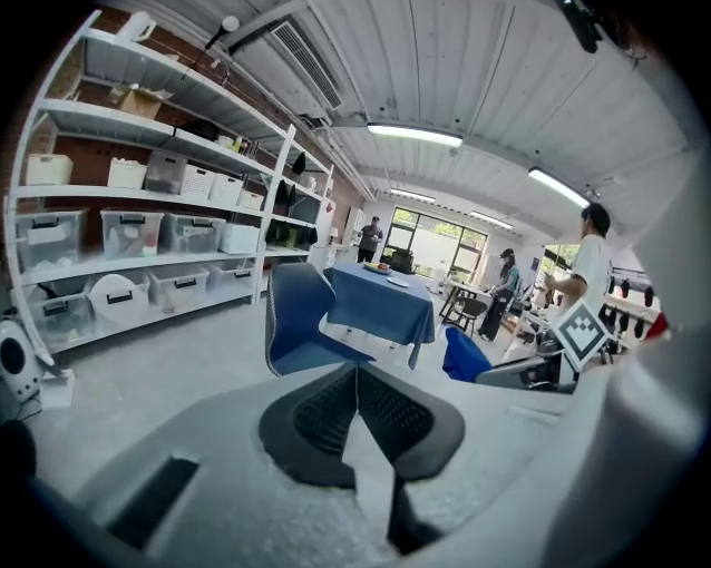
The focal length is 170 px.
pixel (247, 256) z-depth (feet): 4.7
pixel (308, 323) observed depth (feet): 2.6
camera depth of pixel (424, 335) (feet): 2.8
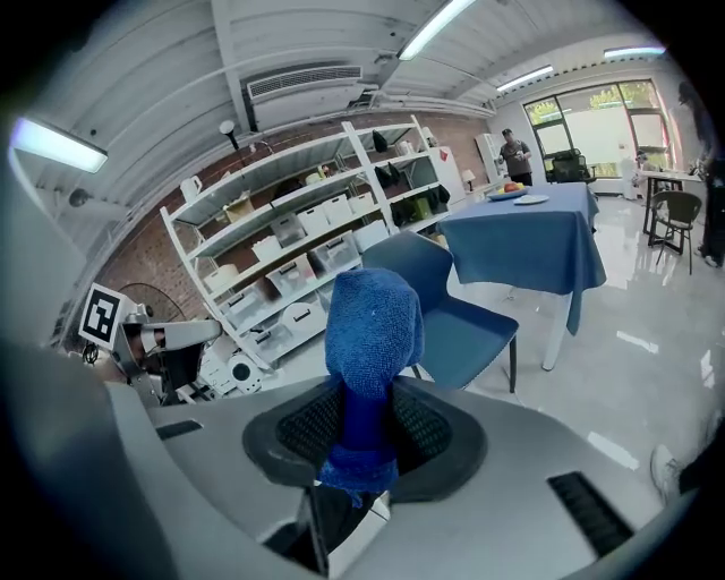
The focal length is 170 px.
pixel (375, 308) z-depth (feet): 0.3
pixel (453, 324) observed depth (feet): 2.2
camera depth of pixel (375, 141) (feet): 4.9
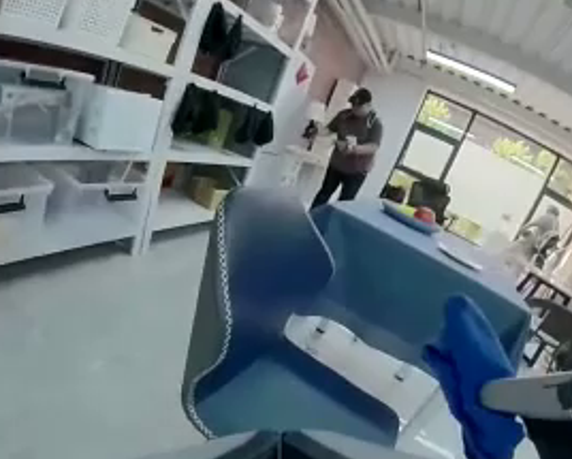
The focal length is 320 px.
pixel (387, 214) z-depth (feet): 3.6
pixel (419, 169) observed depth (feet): 17.5
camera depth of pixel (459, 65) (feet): 12.0
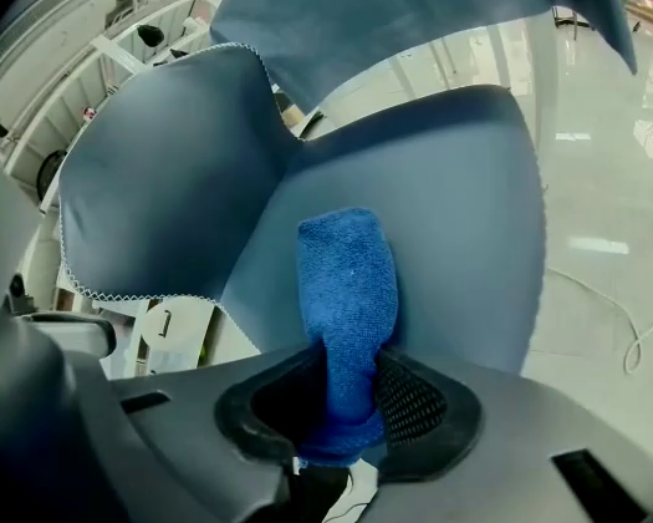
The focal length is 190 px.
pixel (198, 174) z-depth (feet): 0.9
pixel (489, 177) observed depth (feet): 0.3
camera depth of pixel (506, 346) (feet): 0.2
